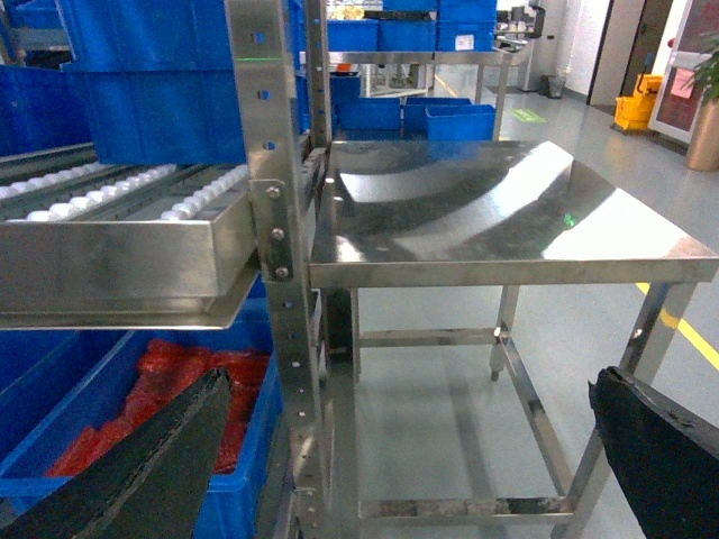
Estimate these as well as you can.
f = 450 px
Which is nearer to the camera, would you say: pixel 165,35 or pixel 101,469?
For pixel 165,35 versus pixel 101,469, closer to the camera is pixel 101,469.
Which has the larger distance to the camera, pixel 381,192 or pixel 362,496?
Checking pixel 381,192 against pixel 362,496, the farther from the camera turns out to be pixel 362,496.
Next, the distance between pixel 528,254 and pixel 602,277. (Unit: centimeters) No need to be exact.
The straight-line distance between pixel 528,254 and pixel 602,277 is 10 centimetres.
So how far away from us is pixel 672,326 in this picture (centimeters)? No need to be exact.
The z-distance from the camera to pixel 672,326 is 64 centimetres.
